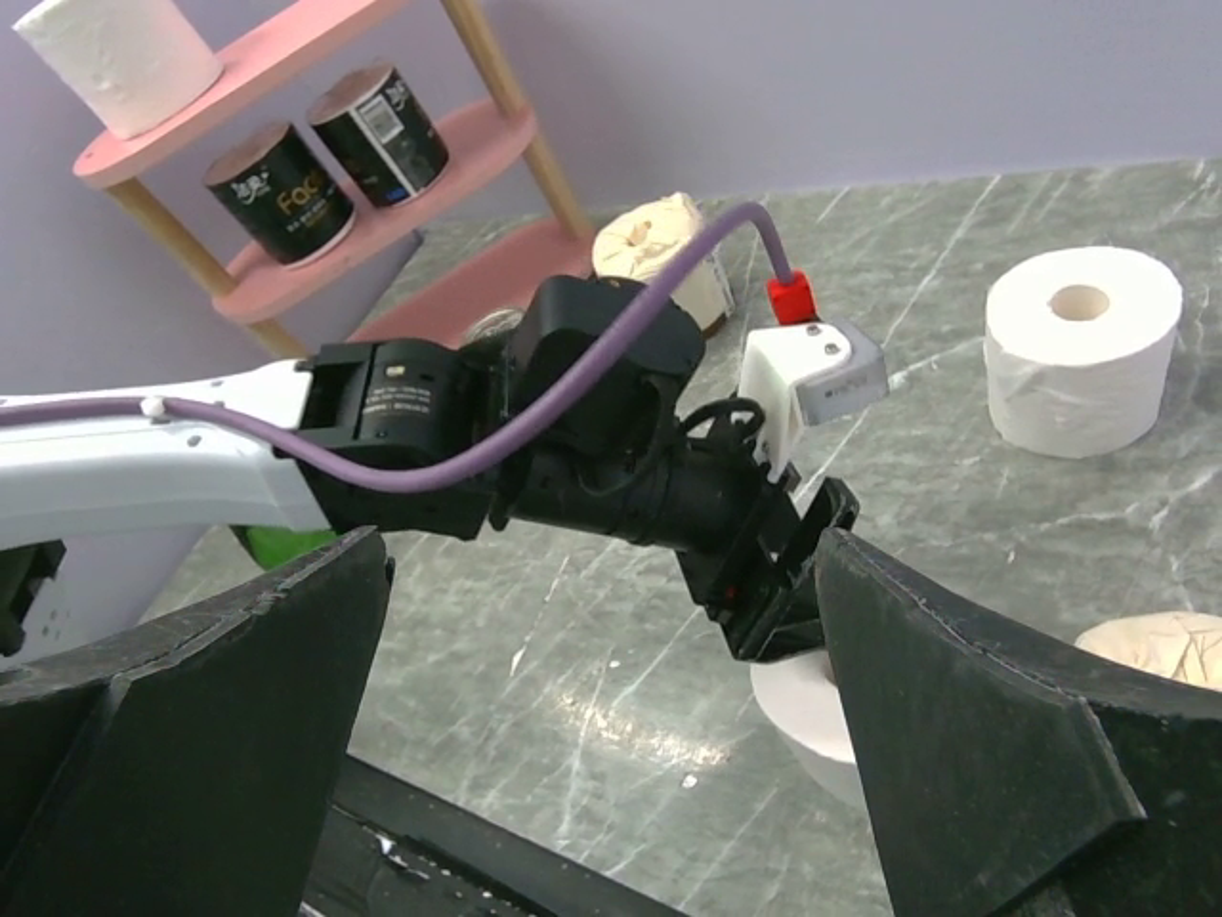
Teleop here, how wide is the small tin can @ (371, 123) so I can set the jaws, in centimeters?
roughly 9.4 centimeters
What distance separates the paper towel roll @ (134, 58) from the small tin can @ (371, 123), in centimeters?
roughly 18.7 centimeters
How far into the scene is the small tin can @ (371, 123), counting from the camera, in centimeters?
roughly 69.2 centimeters
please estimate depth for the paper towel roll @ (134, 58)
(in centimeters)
roughly 60.7 centimeters
